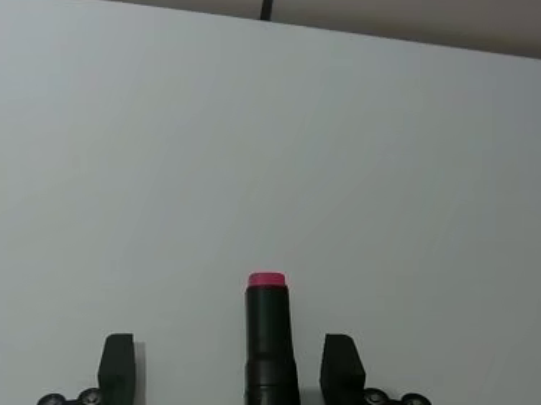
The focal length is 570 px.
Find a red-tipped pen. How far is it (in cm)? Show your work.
Position in the image: (266, 352)
Opposite edges: (245, 376), (297, 374)
Size in the image = sqrt((297 - 245)^2 + (376 - 374)^2) = 52 px
Physical size: about 1.4 cm
Depth = focal length * physical size / size in the image = 570 * 1.4 / 52 = 15.3 cm
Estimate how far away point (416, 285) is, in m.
0.192
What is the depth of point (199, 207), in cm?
20.3
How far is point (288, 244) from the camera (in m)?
0.198
